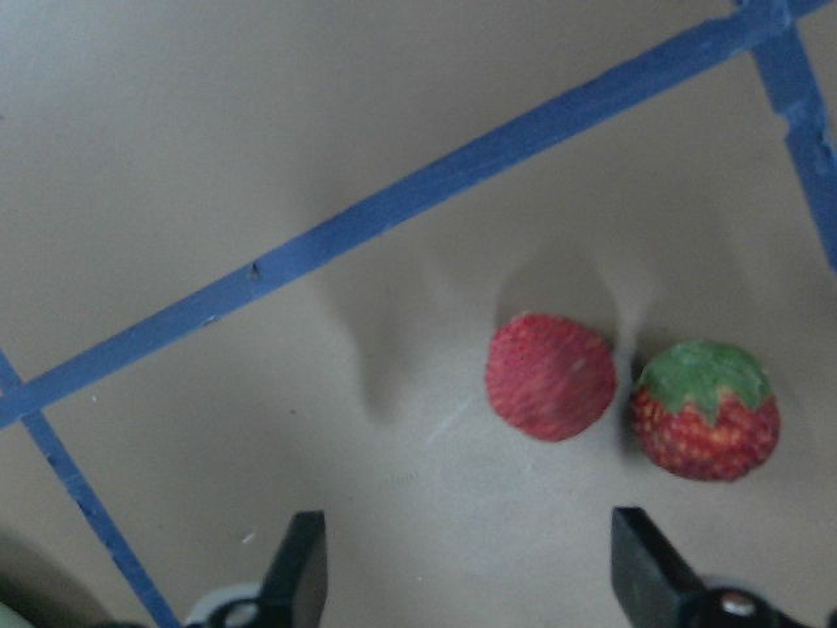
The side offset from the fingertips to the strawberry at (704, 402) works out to 0.048 meters to the right.
